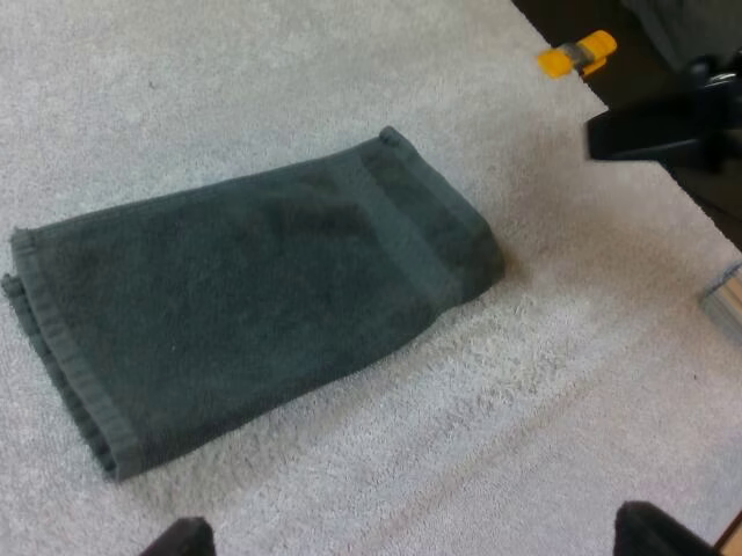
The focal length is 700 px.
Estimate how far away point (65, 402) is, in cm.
33.8
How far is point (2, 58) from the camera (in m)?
0.408
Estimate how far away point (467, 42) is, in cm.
59.7
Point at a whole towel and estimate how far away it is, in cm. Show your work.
Position in the image: (245, 301)
Opposite edges: (212, 185), (310, 390)
Span in pixels = sqrt((310 - 212)^2 + (390 - 185)^2) = 227 px
Actual span: about 13.6 cm
Distance from the camera = focal length * actual span / span in pixels = 700 * 13.6 / 227 = 41.9 cm
